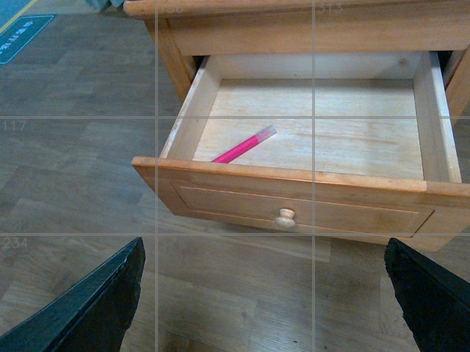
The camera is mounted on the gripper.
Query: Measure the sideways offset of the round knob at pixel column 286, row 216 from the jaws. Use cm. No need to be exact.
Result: Estimate: 5cm right.
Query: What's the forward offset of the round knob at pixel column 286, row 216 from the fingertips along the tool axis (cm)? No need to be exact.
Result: Approx. 21cm.
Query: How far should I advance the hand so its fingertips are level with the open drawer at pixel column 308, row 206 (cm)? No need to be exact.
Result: Around 20cm to go.
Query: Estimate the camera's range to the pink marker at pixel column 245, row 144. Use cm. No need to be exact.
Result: Roughly 45cm.
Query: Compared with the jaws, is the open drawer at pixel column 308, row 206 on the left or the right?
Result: right
